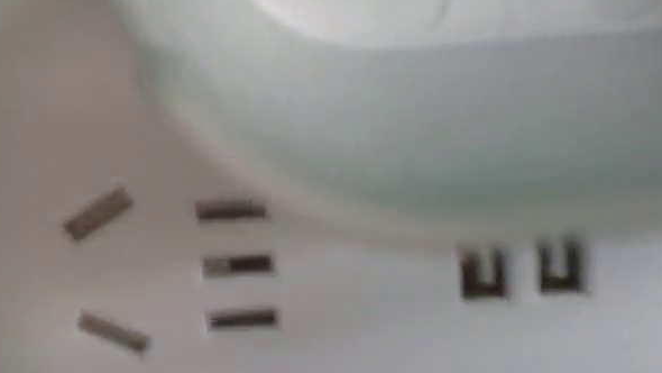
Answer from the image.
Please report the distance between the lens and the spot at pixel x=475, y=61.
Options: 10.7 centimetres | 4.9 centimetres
10.7 centimetres

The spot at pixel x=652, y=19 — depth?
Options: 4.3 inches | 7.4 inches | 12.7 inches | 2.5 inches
4.3 inches

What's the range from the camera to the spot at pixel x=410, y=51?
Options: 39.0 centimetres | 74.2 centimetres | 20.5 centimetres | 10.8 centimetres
10.8 centimetres

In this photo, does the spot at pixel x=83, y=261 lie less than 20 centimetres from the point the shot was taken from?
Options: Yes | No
Yes

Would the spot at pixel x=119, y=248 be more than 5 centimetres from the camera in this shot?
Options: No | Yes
Yes

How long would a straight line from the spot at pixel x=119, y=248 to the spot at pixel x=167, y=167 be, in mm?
10 millimetres

